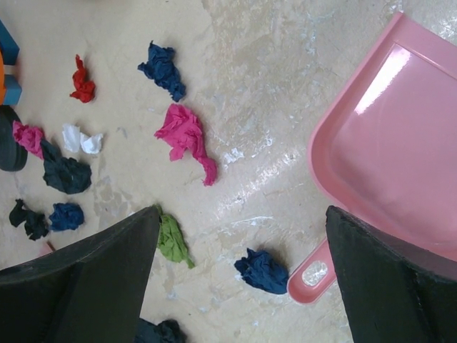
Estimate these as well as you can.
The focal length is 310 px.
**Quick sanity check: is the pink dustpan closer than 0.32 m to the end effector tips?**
yes

